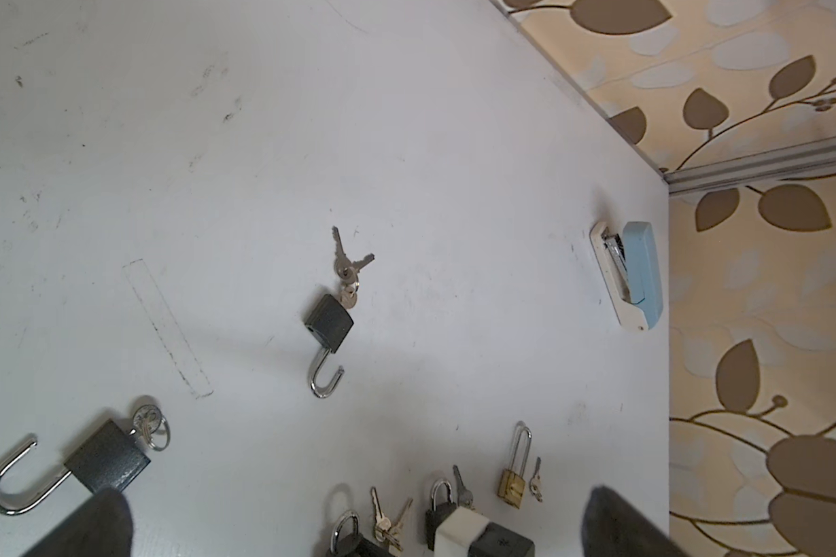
(1) If a scanner bar swept this photo starting at its right side, which would it pass over later, the small dark padlock at column 330, row 322 or the brass padlock at column 512, row 486?
Options: the brass padlock | the small dark padlock
Solution: the small dark padlock
(2) If the brass padlock at column 512, row 486 were reflected across the gripper in the camera view, which side of the gripper would it end up on, left or right?
Options: left | right
Solution: left
